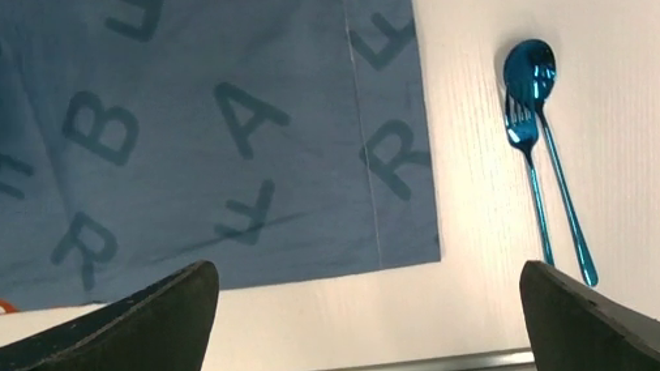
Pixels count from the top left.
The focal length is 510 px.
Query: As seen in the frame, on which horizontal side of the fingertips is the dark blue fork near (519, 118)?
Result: right
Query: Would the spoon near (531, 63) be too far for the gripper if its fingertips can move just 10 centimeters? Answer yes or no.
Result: yes
